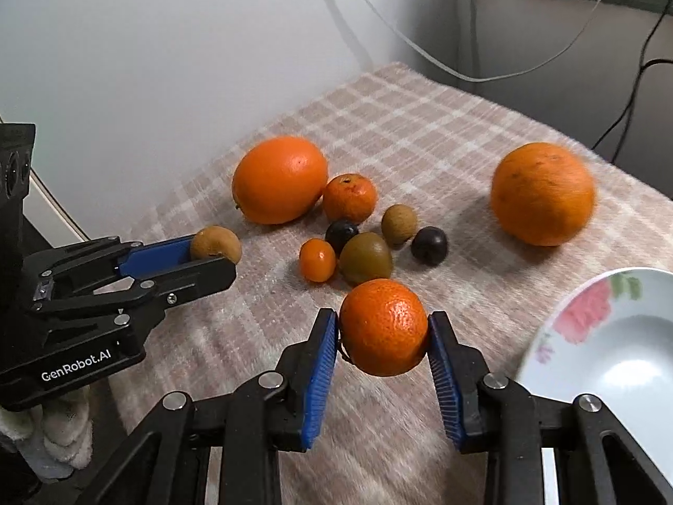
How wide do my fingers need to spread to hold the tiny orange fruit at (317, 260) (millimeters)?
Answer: 24 mm
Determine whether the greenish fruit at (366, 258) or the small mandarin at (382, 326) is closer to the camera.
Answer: The small mandarin
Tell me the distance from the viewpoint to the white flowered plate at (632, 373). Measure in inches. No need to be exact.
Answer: 5 in
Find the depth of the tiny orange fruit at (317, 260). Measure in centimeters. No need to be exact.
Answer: 19 cm
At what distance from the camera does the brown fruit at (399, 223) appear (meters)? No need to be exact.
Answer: 0.21 m
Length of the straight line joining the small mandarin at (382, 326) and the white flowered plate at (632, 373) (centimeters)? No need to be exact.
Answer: 15 cm
